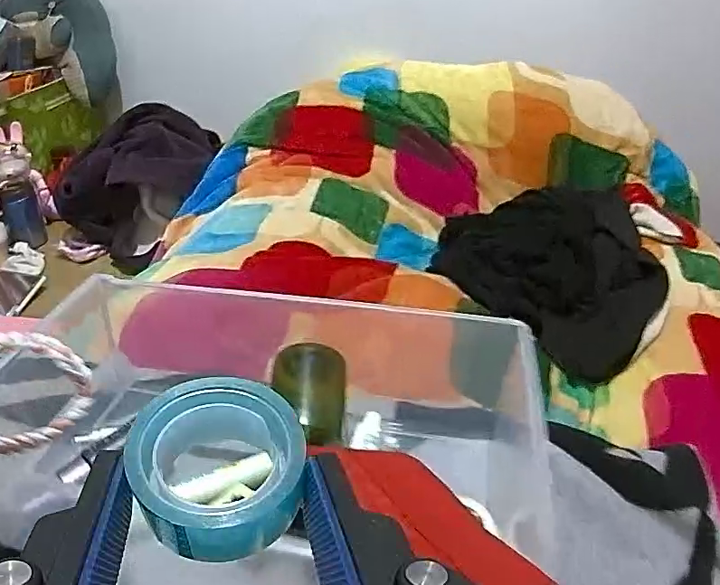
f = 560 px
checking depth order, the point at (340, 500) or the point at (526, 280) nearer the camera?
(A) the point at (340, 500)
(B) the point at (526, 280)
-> A
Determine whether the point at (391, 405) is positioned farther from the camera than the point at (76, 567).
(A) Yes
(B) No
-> A
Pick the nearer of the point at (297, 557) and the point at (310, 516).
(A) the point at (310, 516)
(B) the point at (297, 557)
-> A
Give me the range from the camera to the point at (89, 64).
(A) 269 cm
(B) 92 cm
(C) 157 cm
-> C
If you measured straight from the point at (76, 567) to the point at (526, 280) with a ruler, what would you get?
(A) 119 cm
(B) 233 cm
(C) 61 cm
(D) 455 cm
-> C
